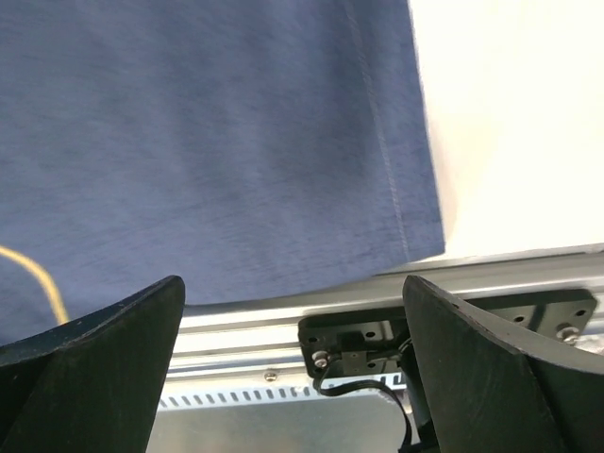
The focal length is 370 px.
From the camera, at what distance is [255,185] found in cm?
18.4

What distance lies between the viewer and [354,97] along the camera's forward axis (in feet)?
0.510

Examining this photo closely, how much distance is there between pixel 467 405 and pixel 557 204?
15.2cm

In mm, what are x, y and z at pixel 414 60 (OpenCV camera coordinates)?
(45, -67, 146)

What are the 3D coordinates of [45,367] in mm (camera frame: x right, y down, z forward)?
(-47, 25, 67)

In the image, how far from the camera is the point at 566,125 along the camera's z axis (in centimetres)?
16.7

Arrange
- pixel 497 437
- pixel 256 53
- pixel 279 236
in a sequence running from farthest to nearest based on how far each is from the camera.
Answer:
pixel 279 236 → pixel 256 53 → pixel 497 437

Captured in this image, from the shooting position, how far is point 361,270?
223mm

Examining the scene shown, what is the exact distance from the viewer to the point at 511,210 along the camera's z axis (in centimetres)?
19.9

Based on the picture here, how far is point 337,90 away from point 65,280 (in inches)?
7.82

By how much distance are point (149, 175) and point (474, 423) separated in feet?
0.539

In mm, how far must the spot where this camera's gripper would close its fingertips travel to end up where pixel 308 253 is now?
65

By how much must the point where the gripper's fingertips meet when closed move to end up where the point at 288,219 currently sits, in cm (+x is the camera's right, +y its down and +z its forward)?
(-0.4, -2.6, 4.8)

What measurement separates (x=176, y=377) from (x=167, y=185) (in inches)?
7.59

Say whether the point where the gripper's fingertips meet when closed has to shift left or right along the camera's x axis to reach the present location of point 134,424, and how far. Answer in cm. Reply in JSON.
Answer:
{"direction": "left", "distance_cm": 4.4}

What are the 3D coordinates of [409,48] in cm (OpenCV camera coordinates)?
(4.2, -7.1, 14.3)

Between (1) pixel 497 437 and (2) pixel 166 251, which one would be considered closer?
(1) pixel 497 437

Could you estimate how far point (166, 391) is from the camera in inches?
12.50

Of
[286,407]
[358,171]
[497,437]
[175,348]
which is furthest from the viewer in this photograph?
[286,407]

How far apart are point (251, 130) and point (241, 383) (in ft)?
0.745

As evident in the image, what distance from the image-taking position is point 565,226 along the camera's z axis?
0.681 ft

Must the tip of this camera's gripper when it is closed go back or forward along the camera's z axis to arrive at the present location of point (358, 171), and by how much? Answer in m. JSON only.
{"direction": "forward", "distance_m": 0.030}

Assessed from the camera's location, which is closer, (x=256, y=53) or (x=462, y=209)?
(x=256, y=53)

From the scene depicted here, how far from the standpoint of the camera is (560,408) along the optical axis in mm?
62

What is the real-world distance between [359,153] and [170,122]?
8.6 centimetres

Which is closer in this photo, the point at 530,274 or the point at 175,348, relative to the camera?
the point at 530,274

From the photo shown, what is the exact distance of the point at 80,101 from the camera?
6.11 inches
